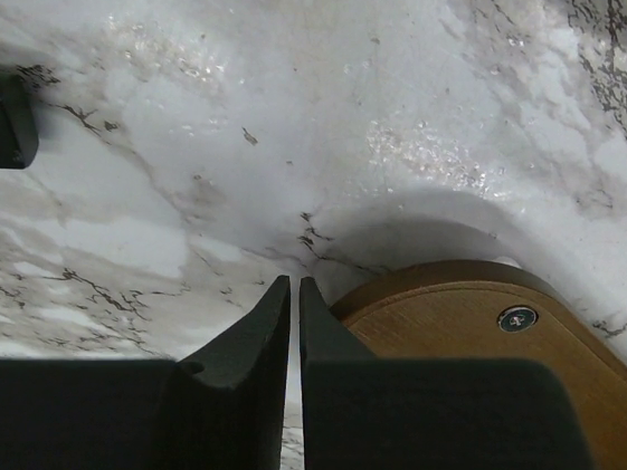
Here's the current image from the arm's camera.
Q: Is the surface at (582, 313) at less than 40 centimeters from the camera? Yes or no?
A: yes
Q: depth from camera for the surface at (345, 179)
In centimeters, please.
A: 14.0 centimeters.
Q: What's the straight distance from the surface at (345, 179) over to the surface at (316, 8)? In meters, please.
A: About 0.051 meters, straight-line.
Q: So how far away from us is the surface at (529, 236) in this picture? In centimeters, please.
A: The surface at (529, 236) sits about 15.5 centimeters away.
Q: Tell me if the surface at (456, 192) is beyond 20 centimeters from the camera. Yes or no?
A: no
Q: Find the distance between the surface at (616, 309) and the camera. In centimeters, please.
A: 17.8 centimeters or so.
